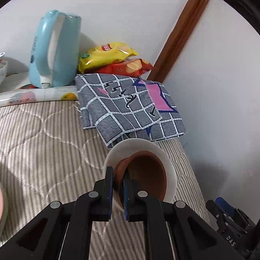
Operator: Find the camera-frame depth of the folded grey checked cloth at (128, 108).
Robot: around 28 cm
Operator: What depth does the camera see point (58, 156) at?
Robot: around 18 cm
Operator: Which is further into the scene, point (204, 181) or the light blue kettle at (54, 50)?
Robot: point (204, 181)
